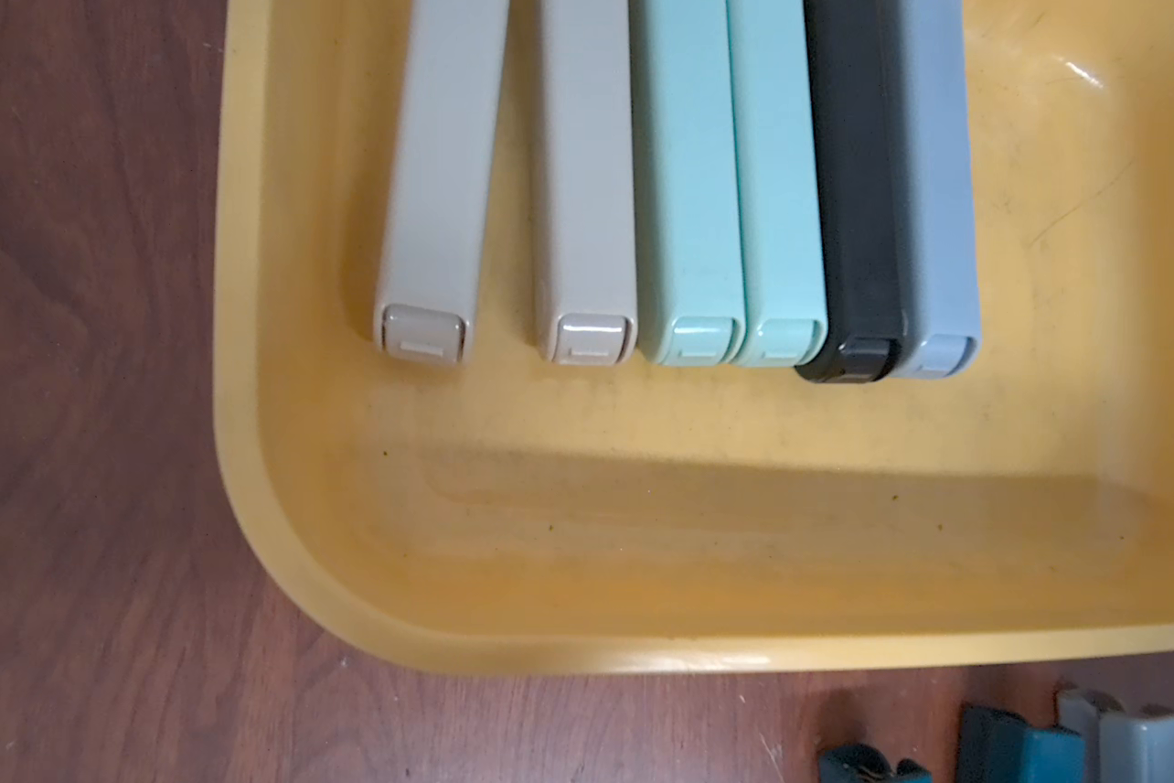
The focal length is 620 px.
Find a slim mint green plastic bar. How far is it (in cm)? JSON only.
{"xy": [682, 95], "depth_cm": 18.9}
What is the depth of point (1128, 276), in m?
0.276
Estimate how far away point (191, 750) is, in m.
0.173
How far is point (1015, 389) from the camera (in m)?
0.259
